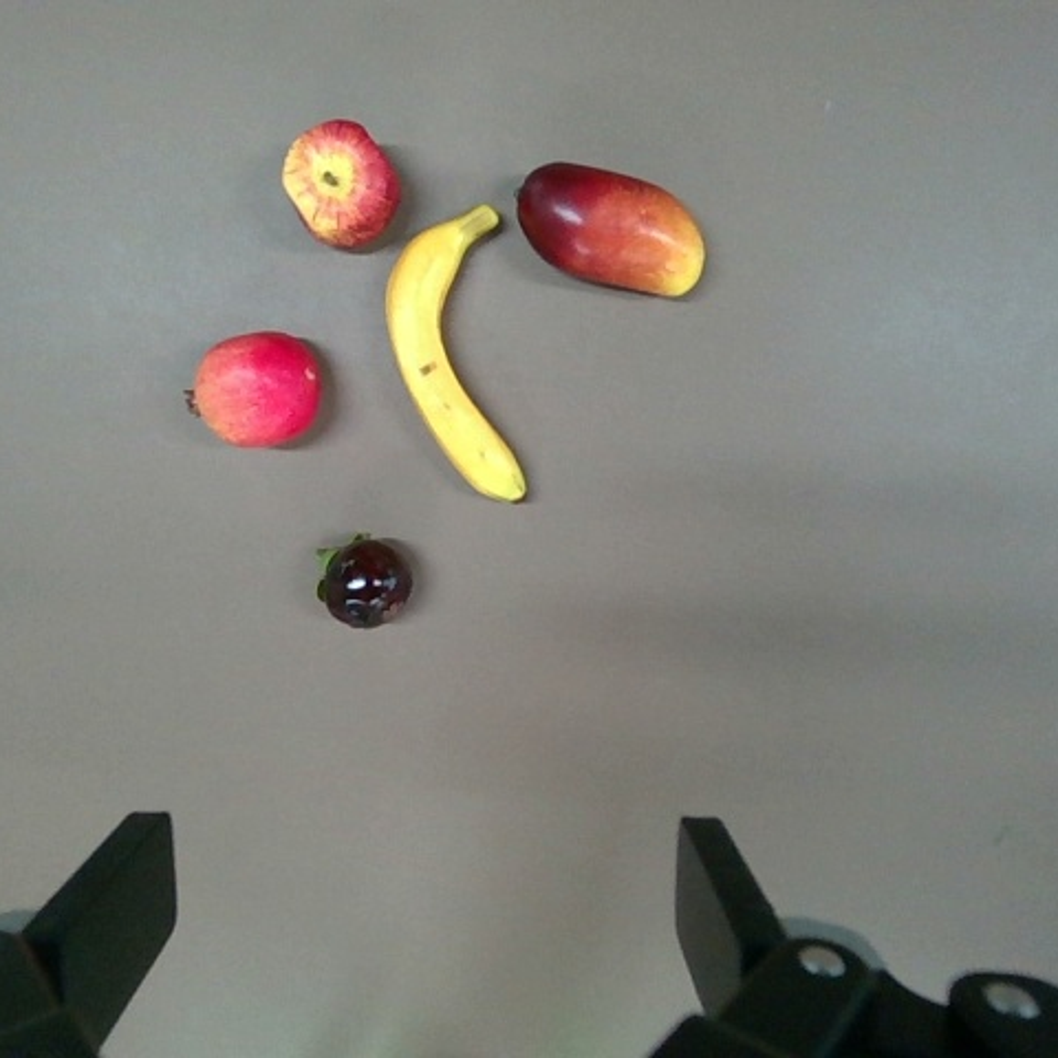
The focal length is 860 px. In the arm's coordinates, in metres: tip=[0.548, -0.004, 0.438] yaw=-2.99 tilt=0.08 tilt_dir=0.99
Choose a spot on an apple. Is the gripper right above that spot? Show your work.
Apple: at (342, 186)
Spot straight below the gripper: (500, 532)
Gap right in the picture ≈ -0.088 m
Gap up in the picture ≈ 0.218 m
Picture right, in the arm's axes = (cos(yaw), sin(yaw)) = (cos(-2.99), sin(-2.99)) = (-0.989, -0.151)
Picture up, in the arm's axes = (-sin(yaw), cos(yaw)) = (0.151, -0.989)
Move = gap right × picture right + gap up × picture up = -0.088 × (-0.989, -0.151) + 0.218 × (0.151, -0.989) = (0.120, -0.202) m
New position = tip + move = (0.548, -0.004) + (0.120, -0.202) = (0.668, -0.206) m
Length of the move = √(0.120² + (-0.202)²) = 0.235 m
Lined up (within 0.02 m)? 0.235 ≥ 0.02, so no
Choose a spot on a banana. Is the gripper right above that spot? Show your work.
Banana: at (424, 270)
Spot straight below the gripper: (500, 532)
Gap right in the picture ≈ -0.044 m
Gap up in the picture ≈ 0.173 m
Picture right, in the arm's axes = (cos(yaw), sin(yaw)) = (cos(-2.99), sin(-2.99)) = (-0.989, -0.151)
Picture up, in the arm's axes = (-sin(yaw), cos(yaw)) = (0.151, -0.989)
Move = gap right × picture right + gap up × picture up = -0.044 × (-0.989, -0.151) + 0.173 × (0.151, -0.989) = (0.070, -0.164) m
New position = tip + move = (0.548, -0.004) + (0.070, -0.164) = (0.618, -0.168) m
Length of the move = √(0.070² + (-0.164)²) = 0.178 m
Lined up (within 0.02 m)? 0.178 ≥ 0.02, so no
